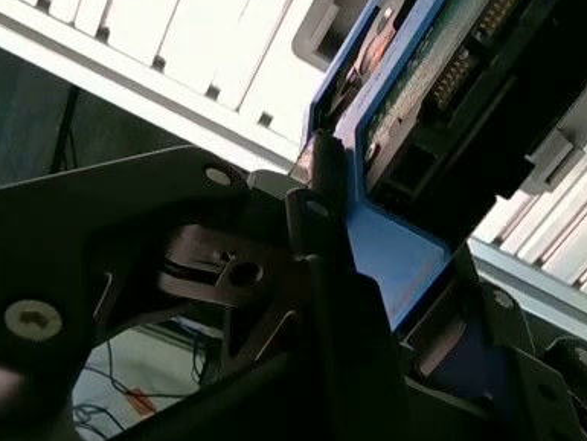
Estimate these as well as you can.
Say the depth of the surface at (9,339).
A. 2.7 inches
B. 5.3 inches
A
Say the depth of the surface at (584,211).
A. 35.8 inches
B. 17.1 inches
B
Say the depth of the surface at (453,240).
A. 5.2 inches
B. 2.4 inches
A
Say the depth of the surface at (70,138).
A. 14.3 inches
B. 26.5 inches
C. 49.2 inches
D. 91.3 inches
C
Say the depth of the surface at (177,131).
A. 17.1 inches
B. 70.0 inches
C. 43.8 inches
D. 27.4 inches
A
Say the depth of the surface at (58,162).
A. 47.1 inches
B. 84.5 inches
A
